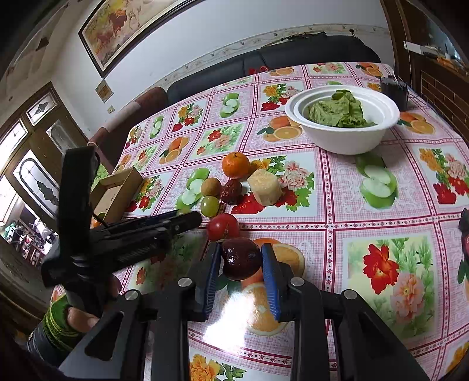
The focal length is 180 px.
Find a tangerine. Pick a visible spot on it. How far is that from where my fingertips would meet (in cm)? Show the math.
Where the fingertips would meet: pixel (240, 251), depth ≈ 12.9 cm
Tangerine: pixel (235, 165), depth ≈ 22.4 cm
Ahead = object depth − fingertip depth = 22.4 − 12.9 = 9.5 cm
Right of the fingertips ≈ -0.6 cm
Down from the fingertips ≈ -8.3 cm
Distance = √(ahead² + right² + down²) = √(9.5² + (-0.6)² + (-8.3)²) = 12.6 cm
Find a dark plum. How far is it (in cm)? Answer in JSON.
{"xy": [241, 259], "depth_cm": 11.2}
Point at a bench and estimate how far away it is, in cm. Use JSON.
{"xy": [210, 77], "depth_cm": 122.3}
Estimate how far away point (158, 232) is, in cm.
12.9
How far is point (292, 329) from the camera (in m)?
0.110
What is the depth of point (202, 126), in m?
0.392
